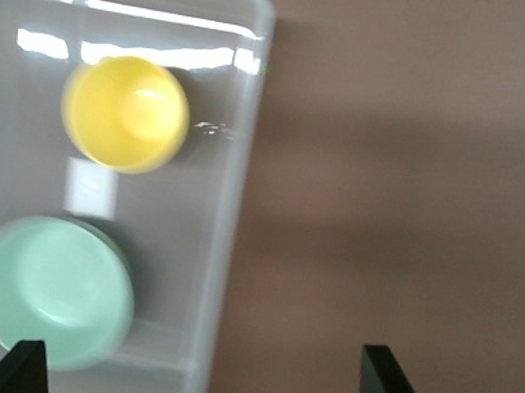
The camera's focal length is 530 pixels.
Own-frame vertical gripper shift toward the yellow cup near (123, 105): up
the pale mint-green bowl near (50, 276) separation from fingertips: 33cm
the yellow cup near (123, 105) depth along approach from the jaw tips: 26cm
the yellow cup near (123, 105) L/R of the fingertips: left
